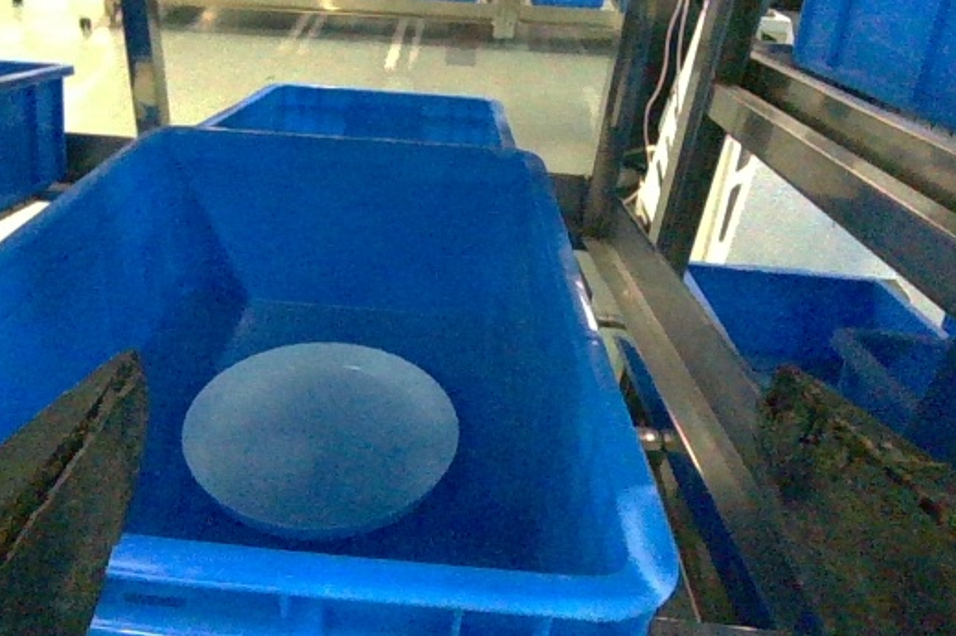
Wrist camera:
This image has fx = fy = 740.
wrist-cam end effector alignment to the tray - Left: 6.0cm; down: 32.7cm
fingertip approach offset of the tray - 29.1cm
